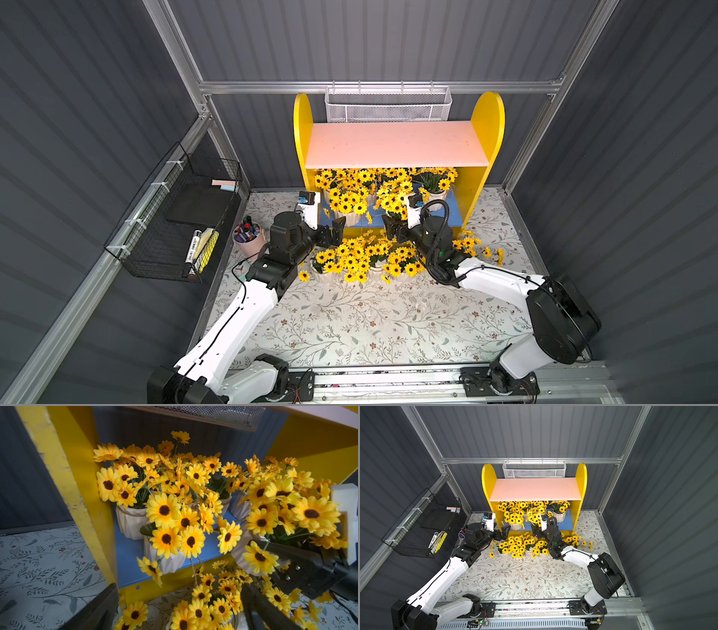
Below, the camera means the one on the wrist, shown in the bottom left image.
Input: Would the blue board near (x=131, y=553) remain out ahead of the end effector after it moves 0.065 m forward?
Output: Yep.
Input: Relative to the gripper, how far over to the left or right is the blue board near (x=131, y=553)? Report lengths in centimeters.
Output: left by 9.7
